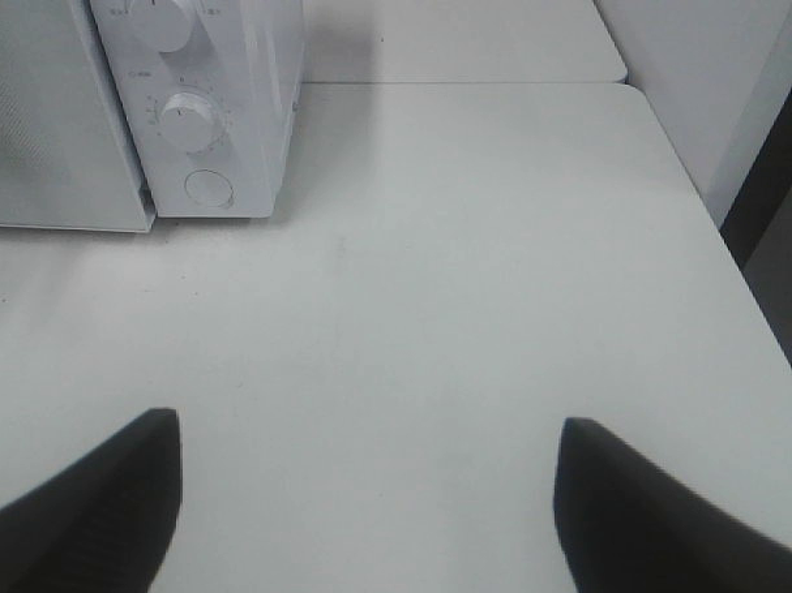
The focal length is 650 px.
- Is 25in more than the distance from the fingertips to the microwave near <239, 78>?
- yes
